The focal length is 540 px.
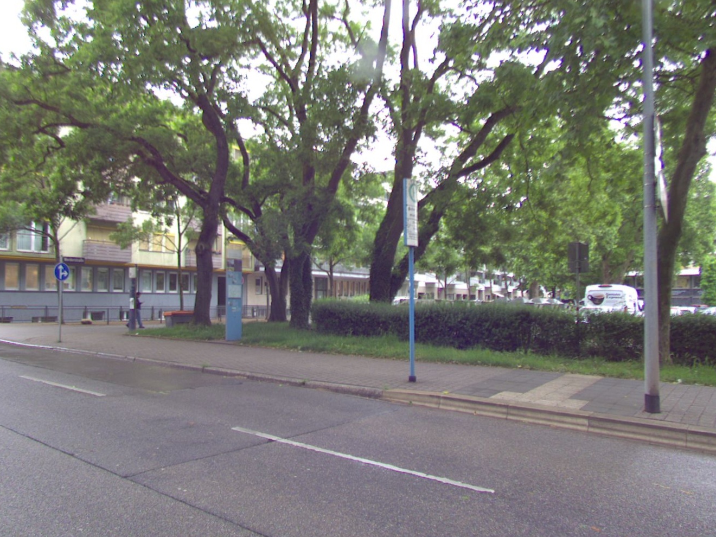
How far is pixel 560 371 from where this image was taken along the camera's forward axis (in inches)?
418

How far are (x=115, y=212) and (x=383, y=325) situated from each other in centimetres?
2825

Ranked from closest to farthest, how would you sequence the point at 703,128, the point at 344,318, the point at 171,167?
the point at 703,128
the point at 344,318
the point at 171,167

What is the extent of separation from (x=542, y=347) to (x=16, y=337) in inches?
726

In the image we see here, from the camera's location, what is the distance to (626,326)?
12858mm

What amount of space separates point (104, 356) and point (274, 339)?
4608 millimetres

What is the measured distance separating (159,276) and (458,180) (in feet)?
113

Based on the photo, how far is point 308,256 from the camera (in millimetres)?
20437

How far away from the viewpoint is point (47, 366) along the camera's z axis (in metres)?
11.3

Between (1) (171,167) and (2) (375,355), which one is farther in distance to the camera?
(1) (171,167)

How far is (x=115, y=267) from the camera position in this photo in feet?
126

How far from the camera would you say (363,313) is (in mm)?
16450

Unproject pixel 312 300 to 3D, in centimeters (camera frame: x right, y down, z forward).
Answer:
(-177, 119, 2060)

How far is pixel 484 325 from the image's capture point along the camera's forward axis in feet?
47.5

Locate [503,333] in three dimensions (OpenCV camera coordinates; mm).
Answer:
(3606, 1589, 14190)

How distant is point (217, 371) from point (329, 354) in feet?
10.7

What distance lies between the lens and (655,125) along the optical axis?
7.52 metres

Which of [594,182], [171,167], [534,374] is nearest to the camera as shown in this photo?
[534,374]

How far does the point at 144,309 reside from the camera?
40688mm

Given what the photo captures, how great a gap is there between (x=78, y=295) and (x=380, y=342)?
29969 mm

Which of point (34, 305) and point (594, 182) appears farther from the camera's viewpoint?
point (34, 305)

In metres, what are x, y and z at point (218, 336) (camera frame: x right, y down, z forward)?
(-4.59, 2.17, 17.34)
